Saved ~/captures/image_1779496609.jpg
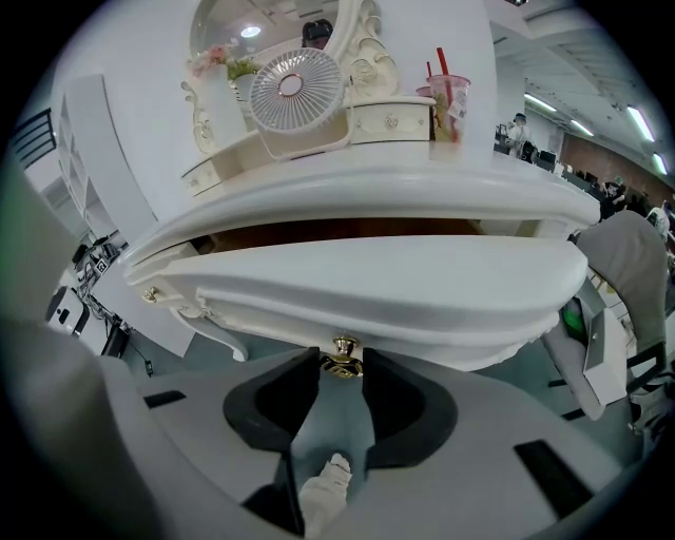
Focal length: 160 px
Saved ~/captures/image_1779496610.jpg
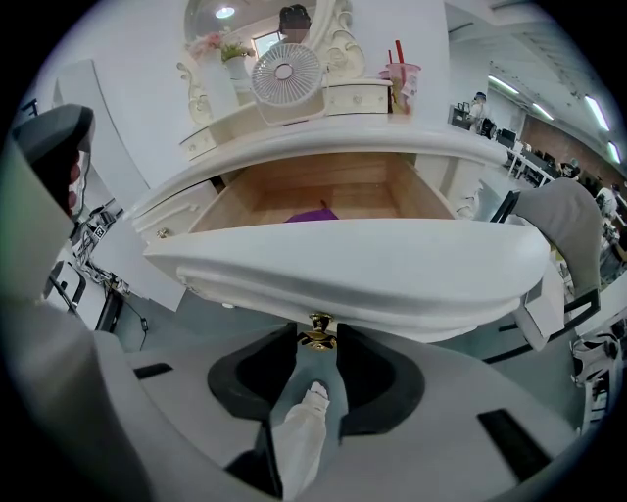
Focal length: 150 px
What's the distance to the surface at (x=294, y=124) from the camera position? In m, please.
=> About 0.258 m.
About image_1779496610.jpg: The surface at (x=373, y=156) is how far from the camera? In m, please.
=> About 0.254 m.
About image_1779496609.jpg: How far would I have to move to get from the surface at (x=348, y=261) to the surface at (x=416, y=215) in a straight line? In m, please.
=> About 0.051 m.
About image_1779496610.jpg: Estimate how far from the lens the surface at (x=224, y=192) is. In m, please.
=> About 0.220 m.
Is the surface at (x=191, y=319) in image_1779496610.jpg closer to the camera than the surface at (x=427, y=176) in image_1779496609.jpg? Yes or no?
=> No.
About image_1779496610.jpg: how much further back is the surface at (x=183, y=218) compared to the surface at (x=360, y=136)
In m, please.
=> About 0.124 m.
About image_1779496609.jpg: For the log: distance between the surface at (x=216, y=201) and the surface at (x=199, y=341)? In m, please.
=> About 1.249 m.
